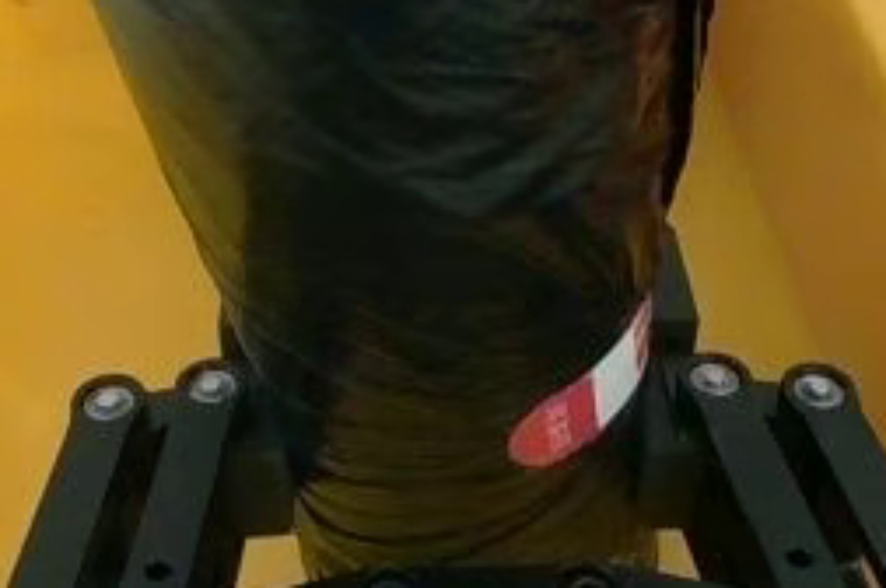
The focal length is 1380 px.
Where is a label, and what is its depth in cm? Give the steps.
Position in the image: (579, 411)
Edge pixels: (522, 464), (645, 345)
Span in the image = √((645 - 522)² + (464 - 345)²) = 171 px
Physical span ≈ 1.8 cm
Depth = focal length × physical span / span in the image = 1380 × 1.8 / 171 = 14.5 cm
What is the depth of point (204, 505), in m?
0.137
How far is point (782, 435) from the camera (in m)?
0.147
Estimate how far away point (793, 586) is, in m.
0.125
